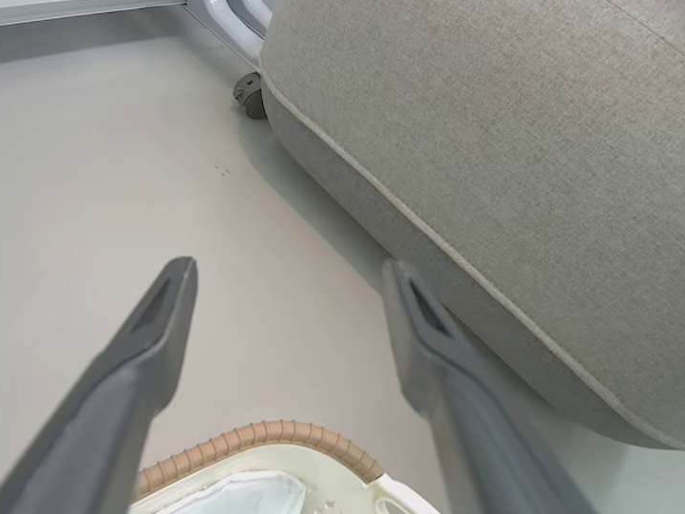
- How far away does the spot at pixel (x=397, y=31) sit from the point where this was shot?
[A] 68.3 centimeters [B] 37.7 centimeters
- [B]
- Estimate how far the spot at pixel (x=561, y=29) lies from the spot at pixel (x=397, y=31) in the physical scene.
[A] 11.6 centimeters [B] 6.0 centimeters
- [A]
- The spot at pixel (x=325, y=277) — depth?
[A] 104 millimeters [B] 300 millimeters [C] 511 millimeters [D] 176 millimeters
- [C]
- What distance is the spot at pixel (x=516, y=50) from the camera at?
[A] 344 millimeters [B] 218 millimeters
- [A]
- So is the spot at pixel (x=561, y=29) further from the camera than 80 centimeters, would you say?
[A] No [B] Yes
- [A]
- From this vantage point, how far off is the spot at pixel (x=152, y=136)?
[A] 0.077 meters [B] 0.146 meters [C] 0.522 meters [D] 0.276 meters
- [C]
